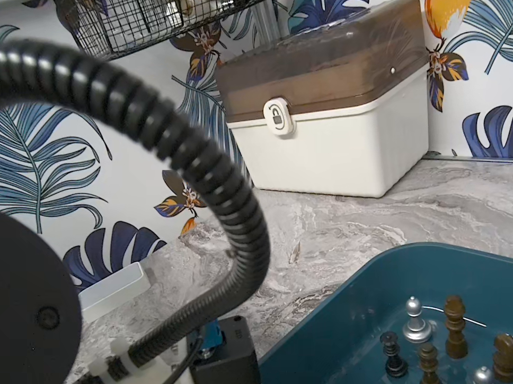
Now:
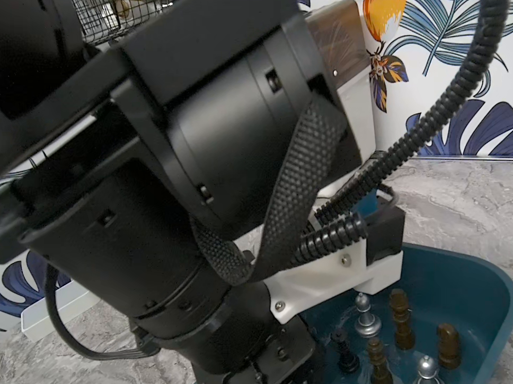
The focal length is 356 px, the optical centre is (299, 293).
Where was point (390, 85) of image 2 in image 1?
[448, 84]
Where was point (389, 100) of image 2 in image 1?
[446, 99]
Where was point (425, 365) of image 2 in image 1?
[482, 376]
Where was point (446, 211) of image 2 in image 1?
[504, 217]
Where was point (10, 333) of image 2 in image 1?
hidden
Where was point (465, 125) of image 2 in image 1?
out of view
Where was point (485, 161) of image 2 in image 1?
out of view
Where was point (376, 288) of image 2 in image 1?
moved
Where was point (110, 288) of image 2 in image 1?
moved
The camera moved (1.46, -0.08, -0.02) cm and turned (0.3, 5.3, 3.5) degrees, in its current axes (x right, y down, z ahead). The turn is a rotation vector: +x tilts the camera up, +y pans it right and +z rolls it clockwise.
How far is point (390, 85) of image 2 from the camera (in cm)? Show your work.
Match in image 1: (448, 84)
Lens distortion: small, but non-square pixels can throw off triangulation
Depth by eye ~ 59.3 cm
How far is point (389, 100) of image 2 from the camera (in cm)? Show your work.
Match in image 1: (446, 99)
Lens distortion: small, but non-square pixels can throw off triangulation
Depth by eye ~ 60.8 cm
